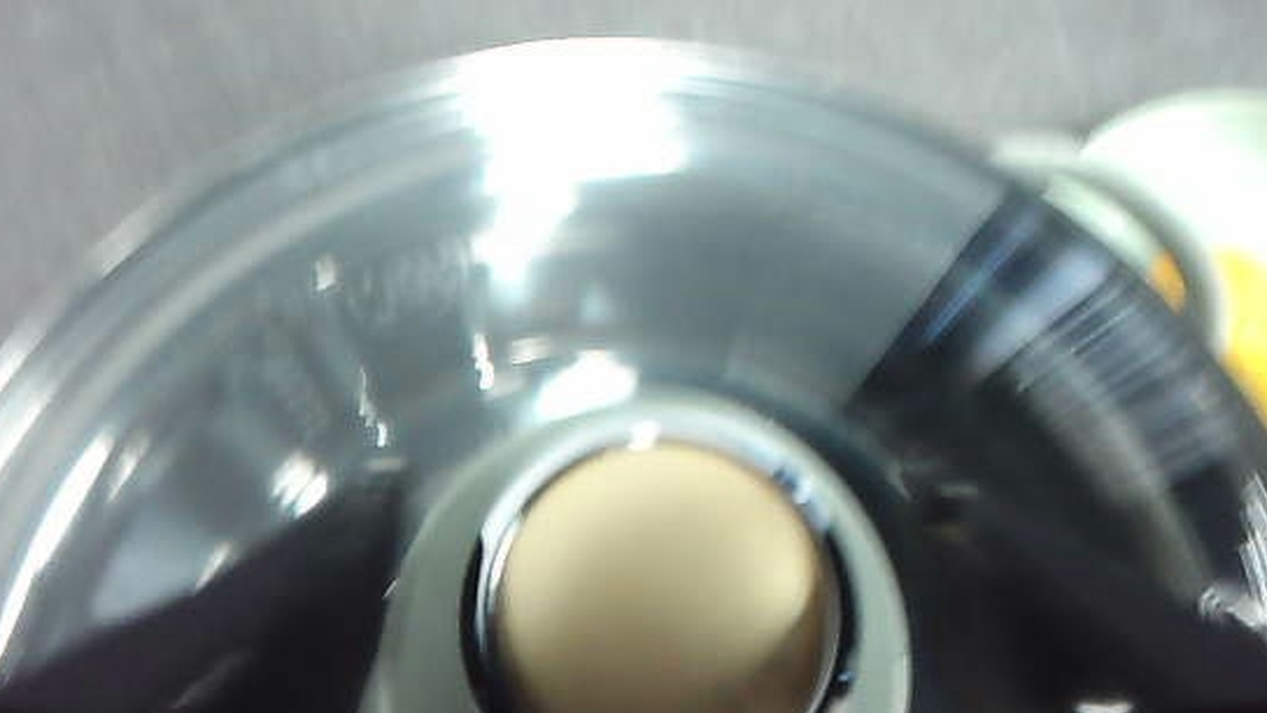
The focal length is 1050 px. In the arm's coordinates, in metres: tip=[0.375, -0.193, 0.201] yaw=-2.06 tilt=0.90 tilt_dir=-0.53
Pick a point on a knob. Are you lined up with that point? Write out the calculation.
Knob: at (655, 616)
Where the gripper would land if it went straight down: (659, 494)
Gap right in the image ≈ -0.001 m
Gap up in the image ≈ -0.015 m
Image right, in the arm's axes = (cos(yaw), sin(yaw)) = (cos(-2.06), sin(-2.06)) = (-0.470, -0.883)
Image up, in the arm's axes = (-sin(yaw), cos(yaw)) = (0.883, -0.470)
Move = gap right × image right + gap up × image up = -0.001 × (-0.470, -0.883) + (-0.015) × (0.883, -0.470) = (-0.013, 0.008) m
Target = tip + move = (0.375, -0.193) + (-0.013, 0.008) = (0.362, -0.185) m
Distance to move = √((-0.013)² + 0.008²) = 0.015 m
Lined up (within 0.02 m)? 0.015 < 0.02, so yes
